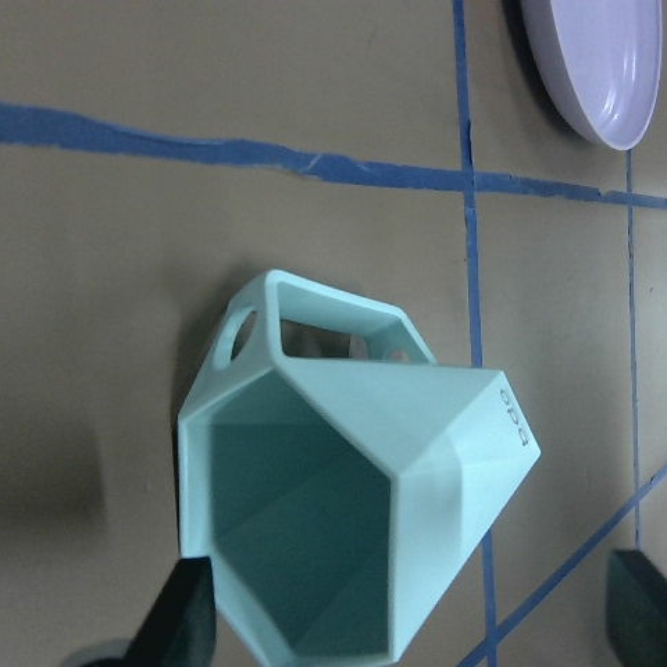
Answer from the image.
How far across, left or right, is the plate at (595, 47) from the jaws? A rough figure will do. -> Looks like 14 cm right.
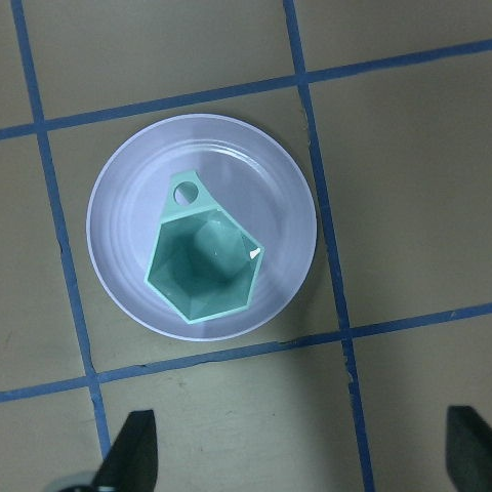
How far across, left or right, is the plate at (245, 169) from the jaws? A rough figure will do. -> Looks like 3 cm left.
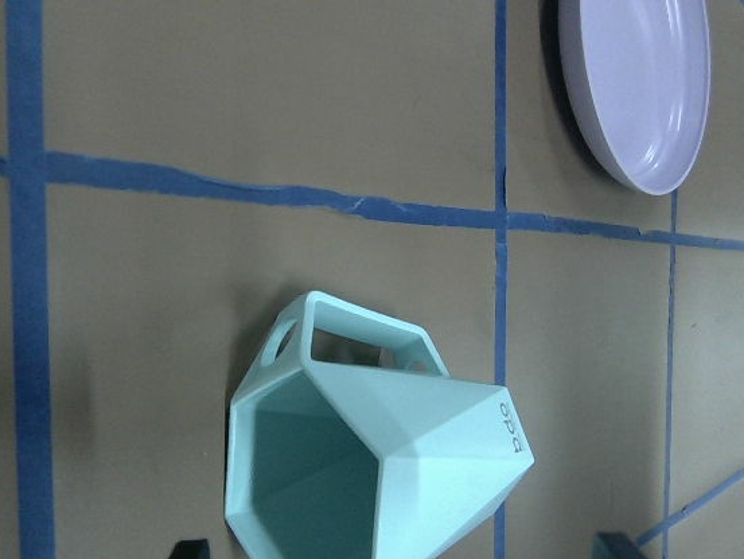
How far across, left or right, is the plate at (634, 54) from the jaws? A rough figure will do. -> Looks like 19 cm right.
